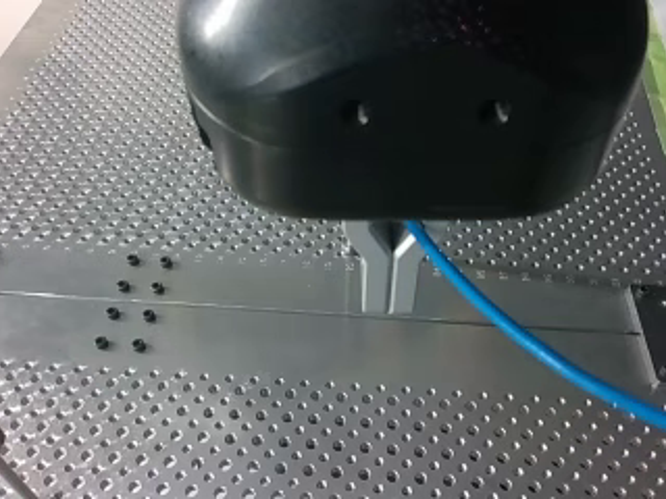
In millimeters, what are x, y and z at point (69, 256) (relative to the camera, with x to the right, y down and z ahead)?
(-241, 7, 583)

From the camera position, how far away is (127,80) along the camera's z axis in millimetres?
772

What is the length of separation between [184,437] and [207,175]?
291 millimetres

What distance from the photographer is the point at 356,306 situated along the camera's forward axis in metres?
0.55

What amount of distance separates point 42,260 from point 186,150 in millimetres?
190

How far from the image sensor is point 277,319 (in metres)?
0.54

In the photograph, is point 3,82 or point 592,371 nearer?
point 592,371

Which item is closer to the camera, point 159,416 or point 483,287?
point 159,416

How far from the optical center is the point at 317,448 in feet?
1.51

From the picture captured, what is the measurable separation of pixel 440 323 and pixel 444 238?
4.00 inches

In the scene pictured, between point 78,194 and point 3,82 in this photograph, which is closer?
point 78,194

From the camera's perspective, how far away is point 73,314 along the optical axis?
539 millimetres

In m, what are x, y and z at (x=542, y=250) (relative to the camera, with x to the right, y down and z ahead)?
(0.196, 0.001, 0.592)

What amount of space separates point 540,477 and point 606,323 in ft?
0.52

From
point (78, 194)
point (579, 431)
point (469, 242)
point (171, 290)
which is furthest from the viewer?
point (78, 194)

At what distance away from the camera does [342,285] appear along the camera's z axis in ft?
1.85

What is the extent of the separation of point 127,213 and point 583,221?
445 millimetres

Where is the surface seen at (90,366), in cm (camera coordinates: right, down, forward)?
(-19.3, 9.4, 50.4)

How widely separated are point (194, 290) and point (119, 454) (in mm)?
155

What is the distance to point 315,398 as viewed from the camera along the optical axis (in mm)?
490

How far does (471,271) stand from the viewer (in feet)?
1.89

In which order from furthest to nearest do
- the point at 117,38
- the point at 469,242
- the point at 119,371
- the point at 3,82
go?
1. the point at 117,38
2. the point at 3,82
3. the point at 469,242
4. the point at 119,371

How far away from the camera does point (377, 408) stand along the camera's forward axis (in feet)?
1.58
